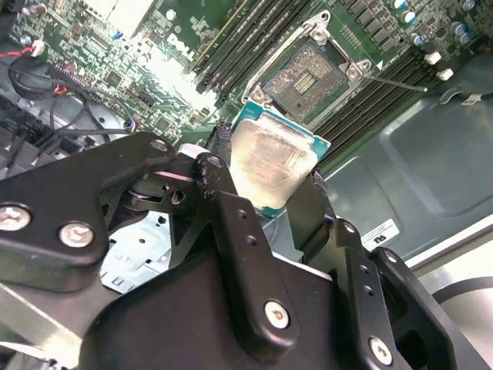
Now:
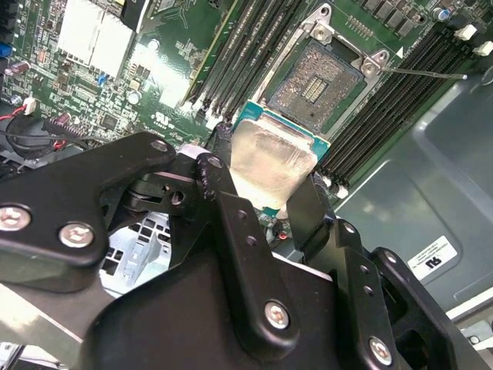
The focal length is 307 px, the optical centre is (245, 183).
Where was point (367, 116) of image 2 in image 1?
[344, 114]
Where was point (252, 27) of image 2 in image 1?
[261, 17]
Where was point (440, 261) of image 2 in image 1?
[385, 238]
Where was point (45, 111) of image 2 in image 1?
[52, 56]
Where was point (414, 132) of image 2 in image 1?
[381, 135]
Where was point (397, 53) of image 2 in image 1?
[378, 65]
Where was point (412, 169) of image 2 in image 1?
[374, 166]
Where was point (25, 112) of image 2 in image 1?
[33, 54]
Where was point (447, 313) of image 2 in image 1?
hidden
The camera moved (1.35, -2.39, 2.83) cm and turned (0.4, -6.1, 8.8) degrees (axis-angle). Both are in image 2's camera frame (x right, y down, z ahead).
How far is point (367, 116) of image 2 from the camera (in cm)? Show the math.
Same point in image 1: (344, 114)
Lens distortion: small
Without the rotation = (344, 114) rotated by (-0.4, 6.1, -8.8) degrees = (369, 96)
Parallax in y = 96 − 116 = -20 px
Pixels from centre = 96 − 183 = -87 px
Depth = (focal length × move down − pixels from centre × move ahead) ÷ parallax = (307 × (-2.39) − (-87) × 2.83) ÷ (-20) = (-733.73 − (-246.21)) ÷ (-20) = -487.52 ÷ (-20) = 24.4 cm
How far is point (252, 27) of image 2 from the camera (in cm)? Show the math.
Same point in image 1: (261, 17)
Lens distortion: small
Without the rotation = (261, 17) rotated by (-0.4, 6.1, -8.8) degrees = (268, 16)
Parallax in x = 268 − 252 = 16 px
Pixels from centre = 268 − 245 = 23 px
Depth = (focal length × move right − pixels from centre × move ahead) ÷ parallax = (307 × 1.35 − 23 × 2.83) ÷ 16 = (414.45 − 65.09) ÷ 16 = 349.36 ÷ 16 = 21.8 cm
